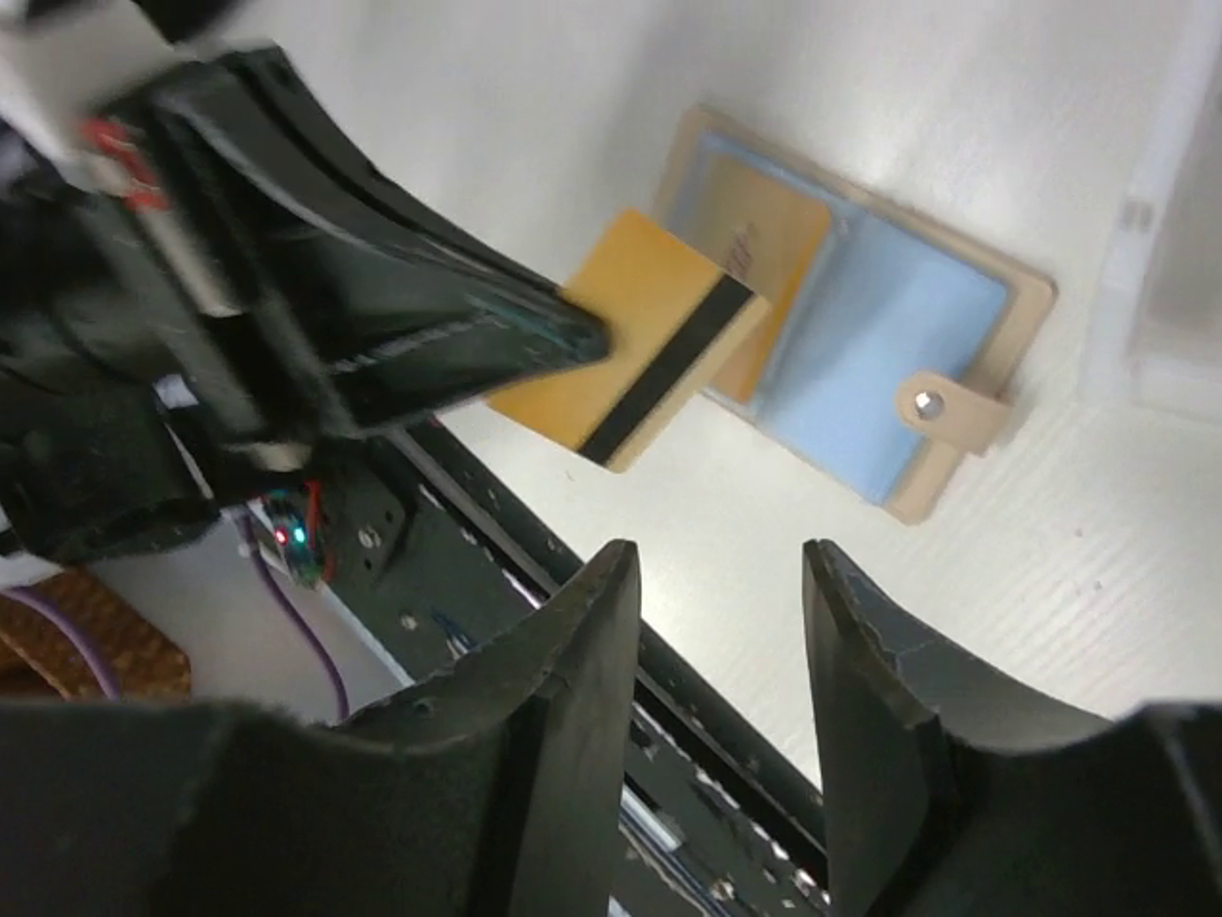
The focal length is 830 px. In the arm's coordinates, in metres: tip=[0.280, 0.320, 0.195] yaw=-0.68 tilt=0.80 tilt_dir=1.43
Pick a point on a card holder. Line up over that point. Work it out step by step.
Card holder: pixel (907, 314)
Going straight down, the gripper lands at: (931, 423)
Error right in the picture ≈ -0.017 m
Error up in the picture ≈ 0.035 m
Picture right, in the arm's axes = (cos(yaw), sin(yaw)) = (cos(-0.68), sin(-0.68)) = (0.778, -0.629)
Picture up, in the arm's axes = (-sin(yaw), cos(yaw)) = (0.629, 0.778)
Move = error right · picture right + error up · picture up = -0.017 · (0.778, -0.629) + 0.035 · (0.629, 0.778) = (0.009, 0.038) m
New position = tip + move = (0.280, 0.320) + (0.009, 0.038) = (0.289, 0.358) m
Distance to move = √(0.009² + 0.038²) = 0.039 m
Already lined up (within 0.02 m)? 0.039 ≥ 0.02, so no
